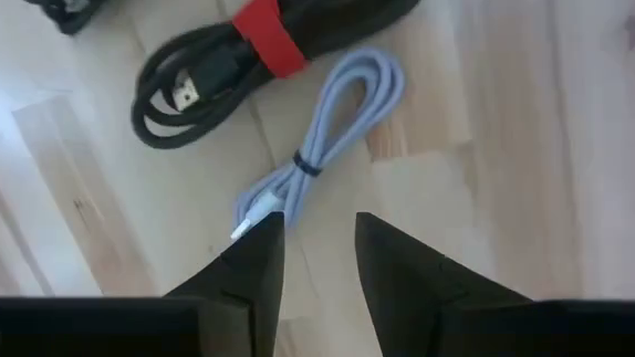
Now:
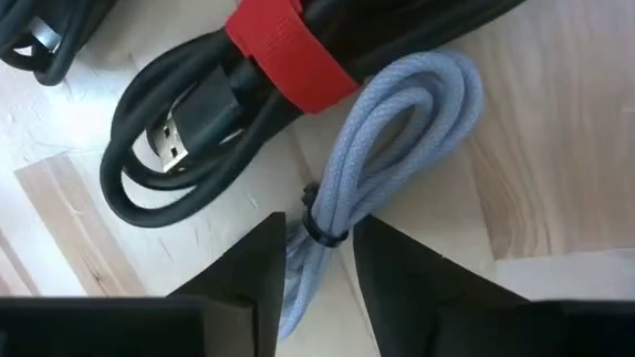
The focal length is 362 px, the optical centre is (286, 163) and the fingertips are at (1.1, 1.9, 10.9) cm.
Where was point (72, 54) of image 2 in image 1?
[91, 14]
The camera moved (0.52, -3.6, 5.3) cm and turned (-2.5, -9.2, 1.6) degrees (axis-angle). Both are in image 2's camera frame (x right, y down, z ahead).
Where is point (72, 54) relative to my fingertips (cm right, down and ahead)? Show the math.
Match in image 1: (91, 14)
Lens distortion: small
Corrected for the turn = (91, 14) rotated by (2.5, 9.2, -1.6) degrees = (154, 11)
Shift in x = 154 - 72 = 82 px
Pixels from centre = 154 - 286 = -132 px
Depth = (focal length · move right - pixels from centre · move ahead) / shift = (362 · 0.52 - (-132) · 5.3) / 82 = (188.24 - (-699.6)) / 82 = 887.84 / 82 = 10.8 cm
Right of the camera = (x - centre x) · depth / focal length = (72 - 286) · 10.8 / 362 = -6.4 cm
Down from the camera = (y - centre y) · depth / focal length = (54 - 163) · 10.8 / 362 = -3.3 cm
From the fingertips = (right, down, depth) - fingertips = (-6.4, -3.3, 10.8) - (1.1, 1.9, 10.9) = (-7.5, -5.2, -0.1) cm
Between the fingers? no
